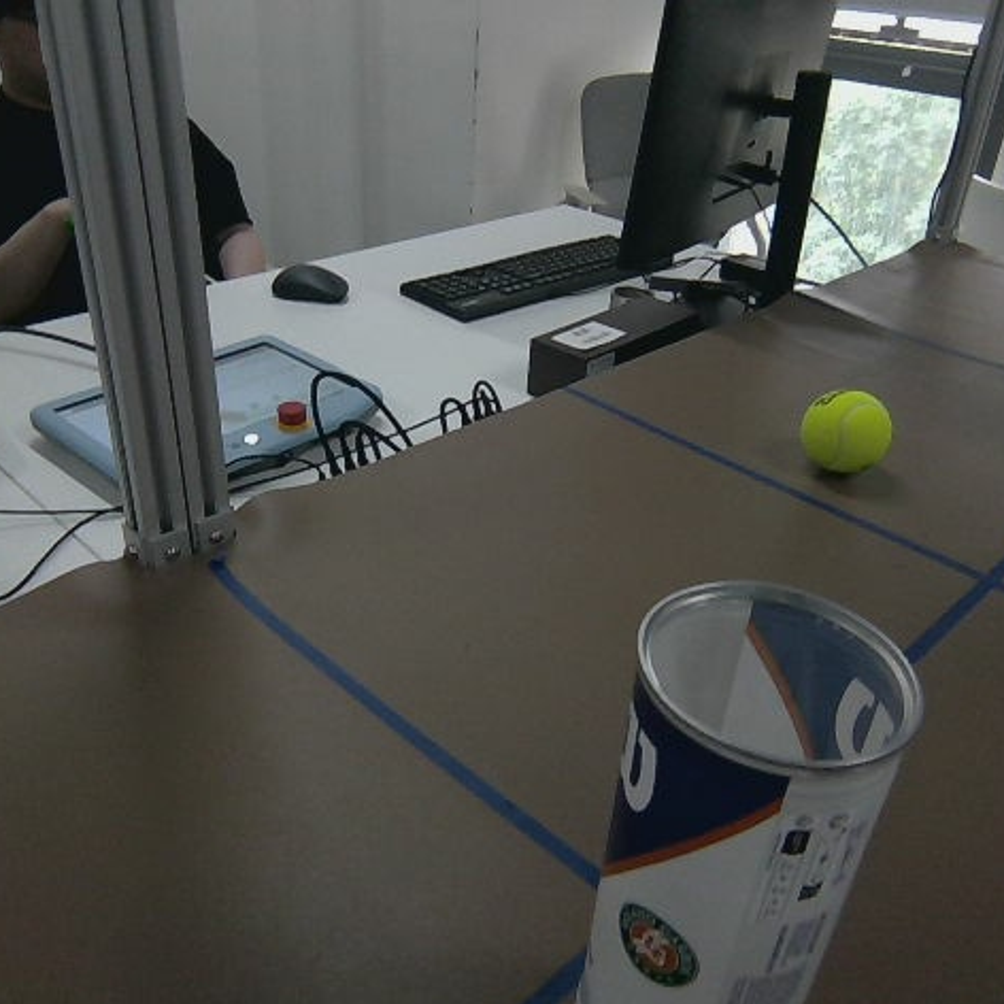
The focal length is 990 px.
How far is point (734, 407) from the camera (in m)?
1.058
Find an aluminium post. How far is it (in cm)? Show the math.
Pixel: (145, 279)
Endpoints: (86, 285), (202, 271)
Apparent span = √((202 - 86)² + (285 - 271)²) = 117 px
True span ≈ 6.6 cm
Distance = focal length × true span / apparent span = 990 × 6.6 / 117 = 55.8 cm
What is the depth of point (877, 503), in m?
0.863
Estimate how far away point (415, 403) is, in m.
1.164
